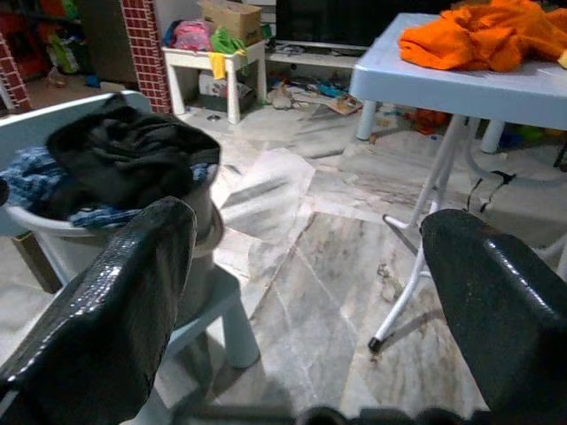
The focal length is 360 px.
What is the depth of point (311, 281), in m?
1.183
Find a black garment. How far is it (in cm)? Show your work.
Position in the image: (127, 157)
Endpoints: (56, 161), (212, 139)
Span in the image = √((212 − 56)² + (161 − 139)²) = 158 px
Physical span ≈ 23.6 cm
Depth = focal length × physical span ÷ span in the image = 360 × 23.6 ÷ 158 = 53.8 cm
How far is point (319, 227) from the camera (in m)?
1.407
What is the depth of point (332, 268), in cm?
122.9
